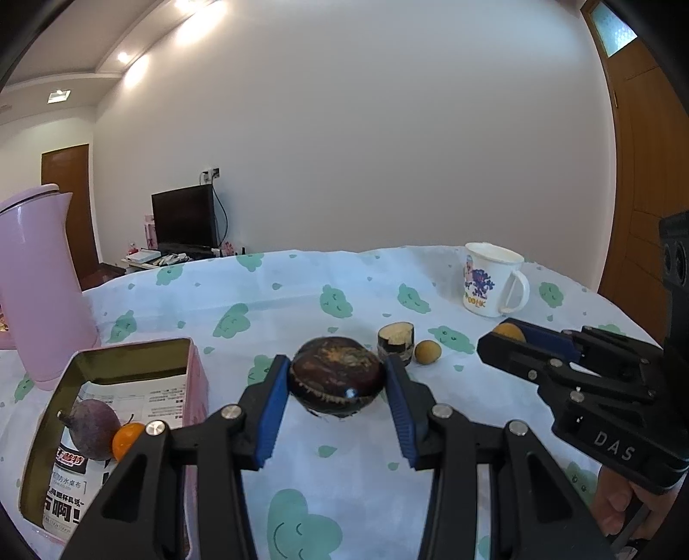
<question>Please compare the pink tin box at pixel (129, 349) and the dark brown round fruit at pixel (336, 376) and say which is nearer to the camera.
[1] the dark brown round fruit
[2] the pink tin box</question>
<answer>1</answer>
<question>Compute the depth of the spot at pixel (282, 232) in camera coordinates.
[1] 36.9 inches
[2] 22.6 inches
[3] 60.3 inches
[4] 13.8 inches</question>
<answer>3</answer>
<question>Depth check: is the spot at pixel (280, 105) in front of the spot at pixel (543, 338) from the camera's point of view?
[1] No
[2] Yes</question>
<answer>1</answer>
